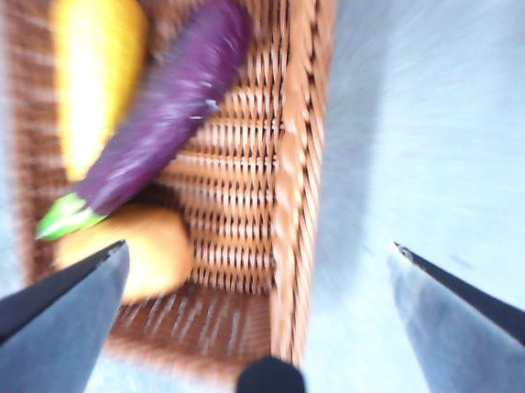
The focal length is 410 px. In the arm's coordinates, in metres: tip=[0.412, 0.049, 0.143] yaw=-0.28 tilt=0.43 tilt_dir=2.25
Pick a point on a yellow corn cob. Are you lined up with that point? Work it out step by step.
Yellow corn cob: at (100, 24)
Where the gripper would land: (320, 204)
Error right in the image ≈ -0.118 m
Error up in the image ≈ 0.091 m
Image right, in the arm's axes = (cos(yaw), sin(yaw)) = (cos(-0.28), sin(-0.28)) = (0.961, -0.276)
Image up, in the arm's axes = (-sin(yaw), cos(yaw)) = (0.276, 0.961)
Move = error right * image right + error up * image up = -0.118 * (0.961, -0.276) + 0.091 * (0.276, 0.961) = (-0.088, 0.120) m
Goal = tip + move = (0.412, 0.049) + (-0.088, 0.120) = (0.324, 0.169) m
Distance to move = sqrt((-0.088)^2 + 0.120^2) = 0.149 m
Lined up (within 0.02 m)? 0.149 >= 0.02, so no
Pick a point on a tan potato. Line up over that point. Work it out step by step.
Tan potato: at (153, 232)
Where the gripper would land: (320, 204)
Error right in the image ≈ -0.097 m
Error up in the image ≈ -0.024 m
Image right, in the arm's axes = (cos(yaw), sin(yaw)) = (cos(-0.28), sin(-0.28)) = (0.961, -0.276)
Image up, in the arm's axes = (-sin(yaw), cos(yaw)) = (0.276, 0.961)
Move = error right * image right + error up * image up = -0.097 * (0.961, -0.276) + (-0.024) * (0.276, 0.961) = (-0.100, 0.004) m
Goal = tip + move = (0.412, 0.049) + (-0.100, 0.004) = (0.312, 0.053) m
Distance to move = sqrt((-0.100)^2 + 0.004^2) = 0.100 m
Already lined up (within 0.02 m)? 0.100 >= 0.02, so no
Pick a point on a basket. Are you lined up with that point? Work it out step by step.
Basket: at (243, 182)
Where the gripper would land: (320, 204)
Error right in the image ≈ -0.059 m
Error up in the image ≈ 0.002 m
Image right, in the arm's axes = (cos(yaw), sin(yaw)) = (cos(-0.28), sin(-0.28)) = (0.961, -0.276)
Image up, in the arm's axes = (-sin(yaw), cos(yaw)) = (0.276, 0.961)
Move = error right * image right + error up * image up = -0.059 * (0.961, -0.276) + 0.002 * (0.276, 0.961) = (-0.056, 0.018) m
Goal = tip + move = (0.412, 0.049) + (-0.056, 0.018) = (0.356, 0.067) m
Distance to move = sqrt((-0.056)^2 + 0.018^2) = 0.059 m
Lined up (within 0.02 m)? 0.059 >= 0.02, so no
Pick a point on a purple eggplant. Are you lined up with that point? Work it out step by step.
Purple eggplant: at (183, 90)
Where the gripper would land: (320, 204)
Error right in the image ≈ -0.067 m
Error up in the image ≈ 0.057 m
Image right, in the arm's axes = (cos(yaw), sin(yaw)) = (cos(-0.28), sin(-0.28)) = (0.961, -0.276)
Image up, in the arm's axes = (-sin(yaw), cos(yaw)) = (0.276, 0.961)
Move = error right * image right + error up * image up = -0.067 * (0.961, -0.276) + 0.057 * (0.276, 0.961) = (-0.049, 0.073) m
Goal = tip + move = (0.412, 0.049) + (-0.049, 0.073) = (0.363, 0.122) m
Distance to move = sqrt((-0.049)^2 + 0.073^2) = 0.088 m
Lined up (within 0.02 m)? 0.088 >= 0.02, so no
